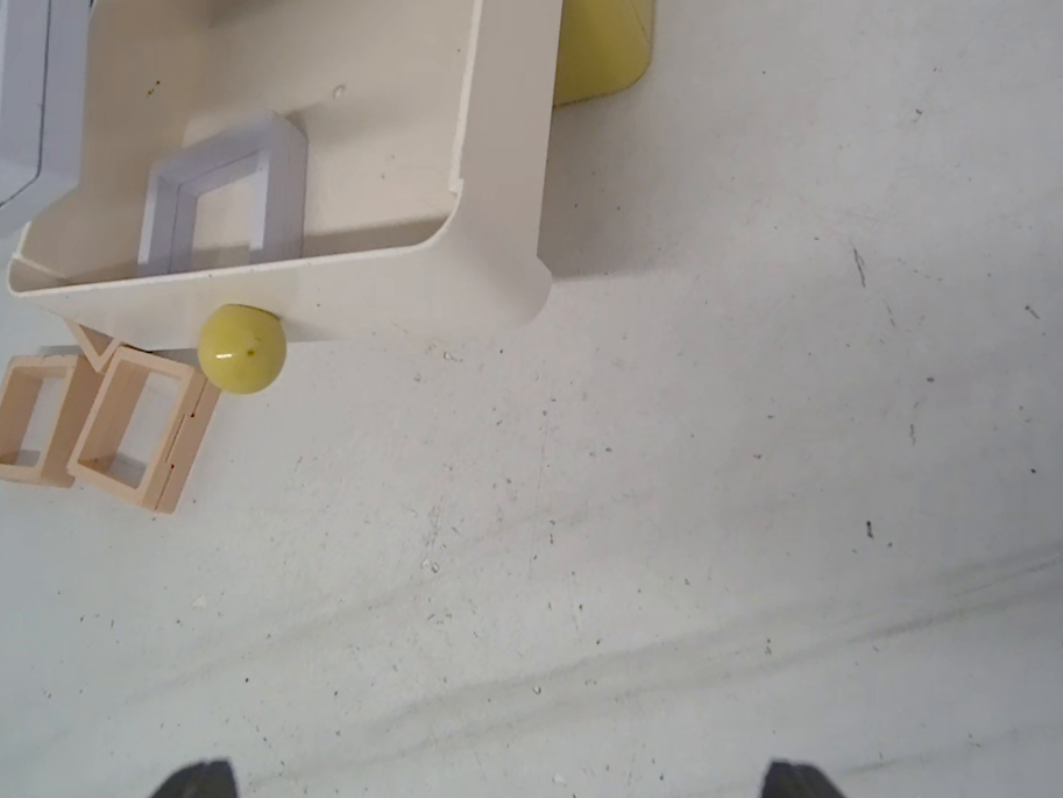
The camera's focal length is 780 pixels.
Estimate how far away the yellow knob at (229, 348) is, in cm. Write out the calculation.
Actual size ≈ 2.8 cm
Edges: (198, 348), (285, 348)
Size in the image = 285 − 198 = 87 px
Distance = focal length × actual size ÷ size in the image = 780 × 2.8 ÷ 87 = 25.1 cm
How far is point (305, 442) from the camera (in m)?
0.370
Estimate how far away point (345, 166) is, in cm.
30.5
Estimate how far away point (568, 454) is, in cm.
30.5
